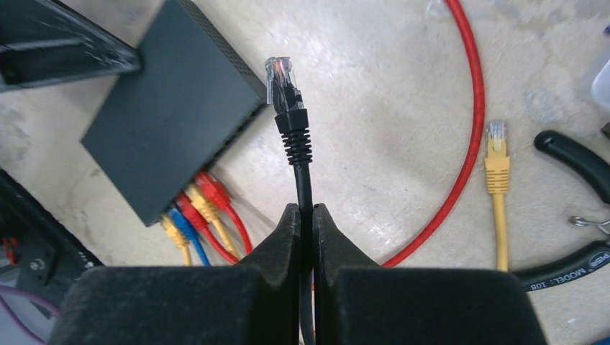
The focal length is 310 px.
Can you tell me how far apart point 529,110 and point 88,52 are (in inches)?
11.17

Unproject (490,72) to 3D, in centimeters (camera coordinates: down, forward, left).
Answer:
(-6.1, 18.0, -10.5)

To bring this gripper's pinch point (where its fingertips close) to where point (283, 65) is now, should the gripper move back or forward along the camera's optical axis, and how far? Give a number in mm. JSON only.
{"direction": "back", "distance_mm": 26}

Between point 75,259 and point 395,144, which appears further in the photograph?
point 75,259

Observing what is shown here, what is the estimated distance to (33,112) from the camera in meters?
0.326

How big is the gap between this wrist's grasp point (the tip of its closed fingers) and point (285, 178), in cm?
9.8

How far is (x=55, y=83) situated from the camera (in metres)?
0.207

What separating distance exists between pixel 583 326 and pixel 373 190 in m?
0.154

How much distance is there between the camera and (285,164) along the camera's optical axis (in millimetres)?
238

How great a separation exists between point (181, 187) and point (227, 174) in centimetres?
3.7

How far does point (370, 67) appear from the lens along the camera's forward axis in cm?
20.2

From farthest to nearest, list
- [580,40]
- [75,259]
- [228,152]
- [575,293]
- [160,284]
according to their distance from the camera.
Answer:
[75,259], [228,152], [575,293], [580,40], [160,284]

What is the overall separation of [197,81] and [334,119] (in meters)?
0.101

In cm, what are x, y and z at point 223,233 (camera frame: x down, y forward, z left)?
(4.6, 25.6, 7.2)

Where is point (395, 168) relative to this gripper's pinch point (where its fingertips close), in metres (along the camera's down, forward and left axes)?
(-0.032, 0.063, -0.059)

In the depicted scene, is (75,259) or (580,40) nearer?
(580,40)

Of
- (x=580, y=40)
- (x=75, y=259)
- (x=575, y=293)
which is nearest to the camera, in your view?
(x=580, y=40)

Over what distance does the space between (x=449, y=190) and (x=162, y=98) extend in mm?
214

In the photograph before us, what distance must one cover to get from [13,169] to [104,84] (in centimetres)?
19.3

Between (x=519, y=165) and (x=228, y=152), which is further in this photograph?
(x=228, y=152)

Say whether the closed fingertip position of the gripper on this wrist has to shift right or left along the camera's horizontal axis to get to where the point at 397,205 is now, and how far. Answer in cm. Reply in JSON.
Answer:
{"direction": "right", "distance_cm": 6.2}

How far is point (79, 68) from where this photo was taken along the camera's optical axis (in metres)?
0.211

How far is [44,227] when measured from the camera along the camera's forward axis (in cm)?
35.7

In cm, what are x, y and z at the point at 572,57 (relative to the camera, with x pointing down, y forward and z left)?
(-6.4, 16.6, -14.1)

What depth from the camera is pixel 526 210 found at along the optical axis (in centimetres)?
19.0

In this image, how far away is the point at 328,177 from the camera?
229mm

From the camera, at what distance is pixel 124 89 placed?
244mm
